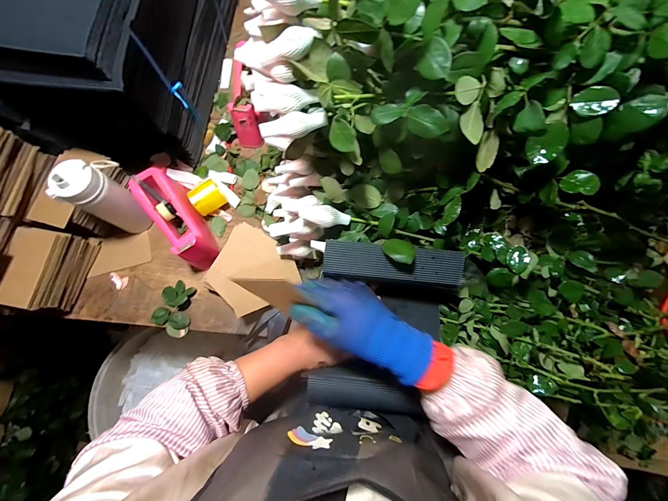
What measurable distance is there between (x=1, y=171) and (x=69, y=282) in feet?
0.722

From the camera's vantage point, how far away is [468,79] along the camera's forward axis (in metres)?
0.320

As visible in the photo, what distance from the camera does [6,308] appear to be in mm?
553

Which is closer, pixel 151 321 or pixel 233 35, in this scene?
pixel 151 321

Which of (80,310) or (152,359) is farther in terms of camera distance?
(152,359)

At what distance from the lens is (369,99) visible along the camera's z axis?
0.377m

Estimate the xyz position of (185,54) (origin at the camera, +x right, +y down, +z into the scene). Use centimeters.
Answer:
(-30.0, -39.7, 58.7)

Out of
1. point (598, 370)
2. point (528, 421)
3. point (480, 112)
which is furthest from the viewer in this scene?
point (598, 370)

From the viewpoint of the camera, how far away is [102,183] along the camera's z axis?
0.500 metres

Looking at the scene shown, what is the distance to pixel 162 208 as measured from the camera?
565 millimetres

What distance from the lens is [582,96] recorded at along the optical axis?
13.48 inches

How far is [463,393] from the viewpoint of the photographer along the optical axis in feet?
1.014

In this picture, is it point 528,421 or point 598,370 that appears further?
point 598,370

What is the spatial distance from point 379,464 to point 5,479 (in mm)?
1507

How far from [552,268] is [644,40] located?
33.9 cm

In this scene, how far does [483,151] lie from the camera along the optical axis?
37.5 cm

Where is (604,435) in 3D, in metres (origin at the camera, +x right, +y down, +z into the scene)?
(0.731, 0.502, 0.783)

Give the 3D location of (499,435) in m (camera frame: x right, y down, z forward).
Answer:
(0.174, 0.195, 0.304)

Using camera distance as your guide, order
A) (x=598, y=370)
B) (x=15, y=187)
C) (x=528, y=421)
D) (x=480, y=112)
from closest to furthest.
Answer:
(x=528, y=421) < (x=480, y=112) < (x=598, y=370) < (x=15, y=187)

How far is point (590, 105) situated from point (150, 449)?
0.632 meters

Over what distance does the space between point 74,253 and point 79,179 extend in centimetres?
19.1

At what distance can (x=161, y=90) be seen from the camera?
521mm

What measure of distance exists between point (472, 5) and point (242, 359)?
0.511 m
